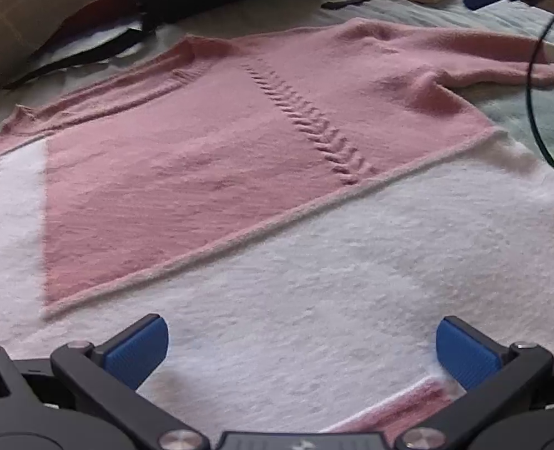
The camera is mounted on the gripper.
Which lies at a shorter distance from the camera: the spot at (74, 68) or the spot at (520, 267)? -> spot at (520, 267)
Say how far the spot at (520, 267) is from the spot at (364, 390). [centimeters] Just the number. -> 9.3
Estimate the distance between the camera and the spot at (130, 104). [centimeters] Just the number. -> 32.1
how far apart the spot at (207, 101) and the spot at (412, 348)
[centimeters] Just the number. -> 23.4
Estimate depth: the spot at (207, 101). [centimeters] Just the number. -> 30.2
